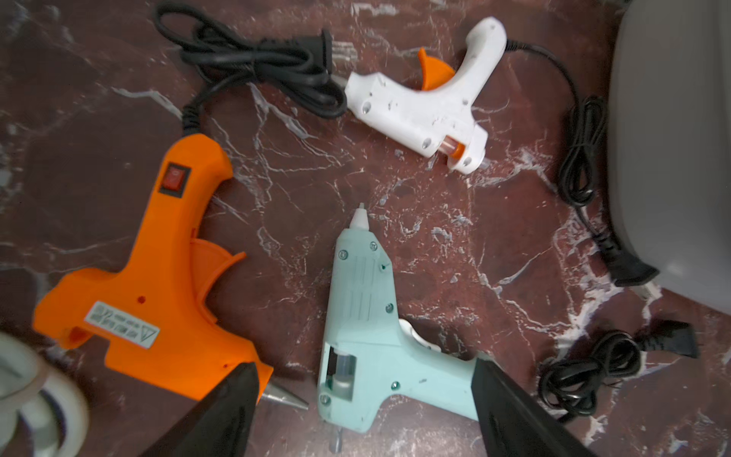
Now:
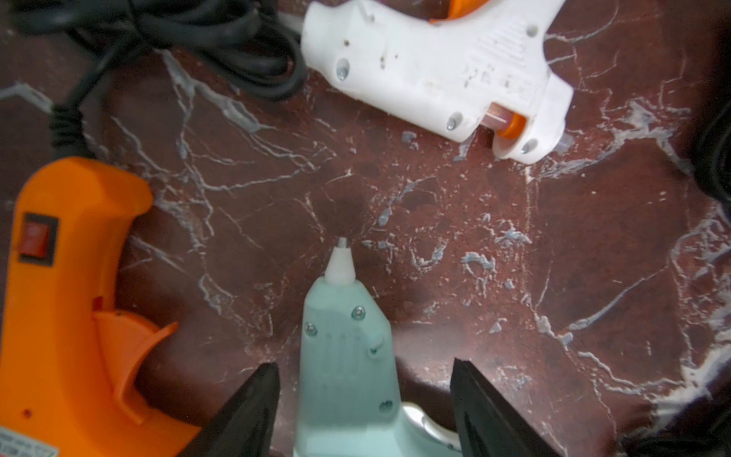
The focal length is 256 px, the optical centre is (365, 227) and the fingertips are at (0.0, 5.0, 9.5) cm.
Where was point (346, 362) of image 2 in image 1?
[366, 275]
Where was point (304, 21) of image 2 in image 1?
[348, 80]
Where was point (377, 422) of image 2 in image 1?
[384, 318]
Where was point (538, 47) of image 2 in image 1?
[468, 110]
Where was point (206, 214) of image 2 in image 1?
[267, 186]
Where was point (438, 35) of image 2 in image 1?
[418, 97]
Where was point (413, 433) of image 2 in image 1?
[405, 334]
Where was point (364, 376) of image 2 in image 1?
[377, 285]
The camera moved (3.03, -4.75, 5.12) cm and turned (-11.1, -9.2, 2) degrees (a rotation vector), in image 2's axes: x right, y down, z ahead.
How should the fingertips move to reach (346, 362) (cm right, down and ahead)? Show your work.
Match in image 1: (366, 275)
Lens distortion: small
With the camera's turn undone = (366, 275) rotated by (11.1, 9.2, -2) degrees = (408, 224)
Disparity in y = 224 - 362 = -138 px
Pixels from centre = 224 - 227 = -3 px
Depth = (focal length · move down - pixels from centre · move ahead) / disparity = (256 · (-4.75) - (-3) · 5.12) / (-138) = (-1216 - (-15.36)) / (-138) = -1200.64 / (-138) = 8.7 cm
Right of the camera ≈ -0.6 cm
Down from the camera ≈ 4.3 cm
Offset = (right, down, depth) - fingertips = (-0.6, 4.3, 8.7) - (0.0, 5.0, 9.5) = (-0.6, -0.7, -0.8) cm
If I closed now, would that point be between the fingertips? maybe
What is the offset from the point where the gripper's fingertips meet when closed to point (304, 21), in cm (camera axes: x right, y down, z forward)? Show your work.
Match in image 1: (348, 80)
Lens distortion: small
With the camera's turn undone = (348, 80) rotated by (11.1, 9.2, -2) degrees = (383, 5)
Disparity in x = 383 - 304 = 79 px
Pixels from centre = 383 - 365 = 18 px
Depth = (focal length · move right - pixels from centre · move ahead) / disparity = (256 · 3.03 - 18 · 5.12) / 79 = (775.68 - 92.16) / 79 = 683.52 / 79 = 8.7 cm
Right of the camera ≈ -2.0 cm
Down from the camera ≈ -6.5 cm
Offset = (right, down, depth) - fingertips = (-2.0, -6.5, 8.7) - (0.0, 5.0, 9.5) = (-2.0, -11.5, -0.8) cm
If I closed now, would that point be between the fingertips? no
